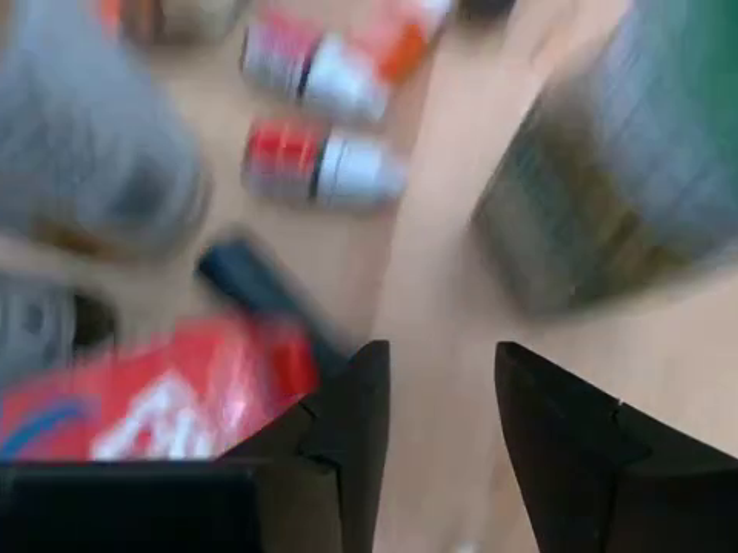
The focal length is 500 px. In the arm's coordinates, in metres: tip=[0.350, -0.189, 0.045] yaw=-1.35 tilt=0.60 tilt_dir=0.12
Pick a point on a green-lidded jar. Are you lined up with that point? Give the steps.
Green-lidded jar: pixel (674, 140)
Going straight down, the gripper lands at: (423, 378)
Error right in the picture ≈ 0.018 m
Error up in the picture ≈ 0.022 m
Picture right, in the arm's axes = (cos(yaw), sin(yaw)) = (cos(-1.35), sin(-1.35)) = (0.219, -0.976)
Picture up, in the arm's axes = (-sin(yaw), cos(yaw)) = (0.976, 0.219)
Move = error right × picture right + error up × picture up = 0.018 × (0.219, -0.976) + 0.022 × (0.976, 0.219) = (0.025, -0.013) m
Goal = tip + move = (0.350, -0.189) + (0.025, -0.013) = (0.375, -0.202) m
Length of the move = √(0.025² + (-0.013)²) = 0.028 m
Lined up (within 0.02 m)? 0.028 ≥ 0.02, so no
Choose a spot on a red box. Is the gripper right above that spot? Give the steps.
Red box: pixel (137, 406)
Going straight down, the gripper lands at: (423, 378)
Error right in the picture ≈ -0.068 m
Error up in the picture ≈ -0.009 m
Picture right, in the arm's axes = (cos(yaw), sin(yaw)) = (cos(-1.35), sin(-1.35)) = (0.219, -0.976)
Picture up, in the arm's axes = (-sin(yaw), cos(yaw)) = (0.976, 0.219)
Move = error right × picture right + error up × picture up = -0.068 × (0.219, -0.976) + (-0.009) × (0.976, 0.219) = (-0.024, 0.064) m
Goal = tip + move = (0.350, -0.189) + (-0.024, 0.064) = (0.326, -0.125) m
Length of the move = √((-0.024)² + 0.064²) = 0.068 m
Lined up (within 0.02 m)? 0.068 ≥ 0.02, so no
